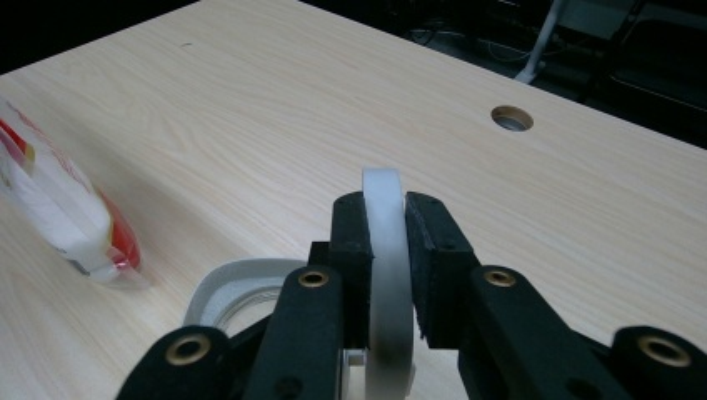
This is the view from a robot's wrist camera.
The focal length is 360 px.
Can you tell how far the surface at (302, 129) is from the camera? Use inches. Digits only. 16.0
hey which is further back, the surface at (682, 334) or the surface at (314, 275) surface at (682, 334)
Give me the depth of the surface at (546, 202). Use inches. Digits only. 13.7
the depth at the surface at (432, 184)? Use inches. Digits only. 14.1
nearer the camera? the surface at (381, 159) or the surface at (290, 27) surface at (381, 159)
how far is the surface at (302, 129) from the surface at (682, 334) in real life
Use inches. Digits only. 14.9
